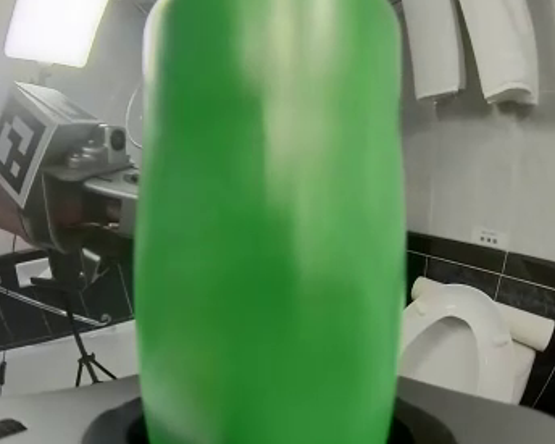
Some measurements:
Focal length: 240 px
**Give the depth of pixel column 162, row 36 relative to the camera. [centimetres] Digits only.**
5.1

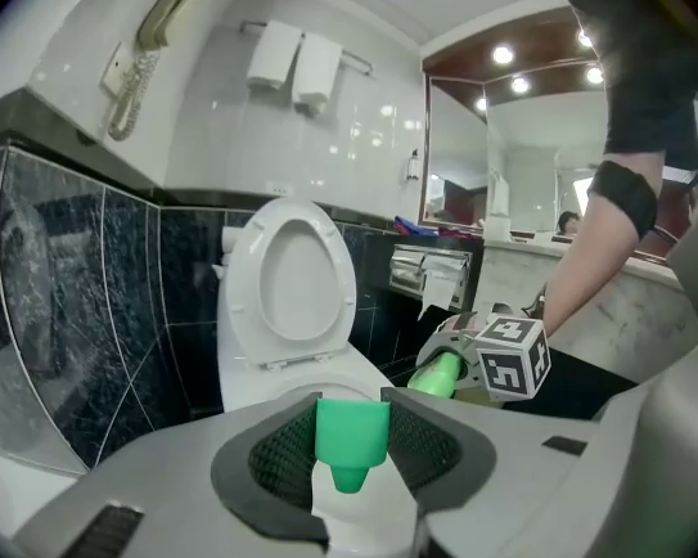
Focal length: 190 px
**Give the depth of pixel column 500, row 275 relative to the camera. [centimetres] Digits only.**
42.9

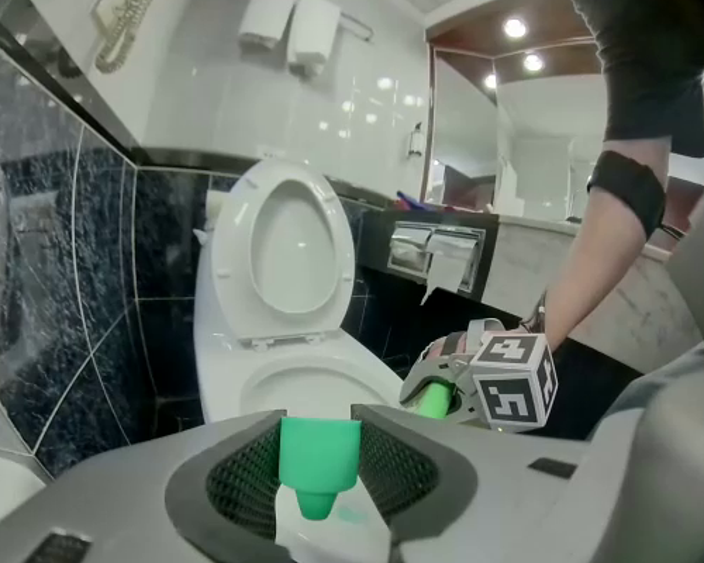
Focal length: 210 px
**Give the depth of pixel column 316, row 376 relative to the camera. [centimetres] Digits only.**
48.3

